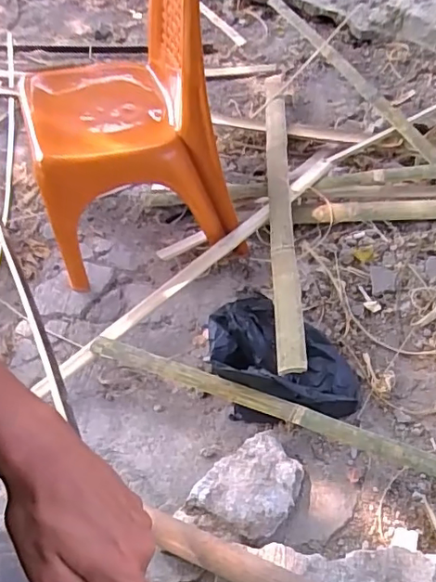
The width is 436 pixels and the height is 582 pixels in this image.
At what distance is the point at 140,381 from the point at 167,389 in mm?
44

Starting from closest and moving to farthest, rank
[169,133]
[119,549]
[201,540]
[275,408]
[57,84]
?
1. [119,549]
2. [201,540]
3. [275,408]
4. [169,133]
5. [57,84]

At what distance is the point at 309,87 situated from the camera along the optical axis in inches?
51.67

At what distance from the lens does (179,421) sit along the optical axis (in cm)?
75.0

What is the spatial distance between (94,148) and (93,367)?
12.72 inches

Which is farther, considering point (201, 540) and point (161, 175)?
point (161, 175)

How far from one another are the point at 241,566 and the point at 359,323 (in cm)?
42.2

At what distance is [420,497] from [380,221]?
0.486 metres

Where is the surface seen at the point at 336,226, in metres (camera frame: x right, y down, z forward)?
(0.210, -0.103, 0.943)

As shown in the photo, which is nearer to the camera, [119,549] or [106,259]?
[119,549]

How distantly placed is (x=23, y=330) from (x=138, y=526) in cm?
60.6

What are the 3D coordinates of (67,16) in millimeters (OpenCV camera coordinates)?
(-425, -779, 1781)

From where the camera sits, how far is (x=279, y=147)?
3.435ft

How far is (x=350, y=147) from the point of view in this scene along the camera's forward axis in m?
1.060

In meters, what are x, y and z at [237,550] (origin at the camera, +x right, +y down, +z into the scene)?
(0.022, 0.283, 0.545)

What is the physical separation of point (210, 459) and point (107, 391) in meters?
0.197

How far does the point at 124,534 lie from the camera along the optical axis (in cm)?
34.7

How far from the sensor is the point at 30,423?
1.195 ft

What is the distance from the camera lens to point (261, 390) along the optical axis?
2.271 feet

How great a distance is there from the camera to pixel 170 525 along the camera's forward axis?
56.4cm

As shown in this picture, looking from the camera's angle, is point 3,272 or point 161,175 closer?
point 161,175

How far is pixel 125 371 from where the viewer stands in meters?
0.822

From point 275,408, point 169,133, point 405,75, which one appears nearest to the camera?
point 275,408
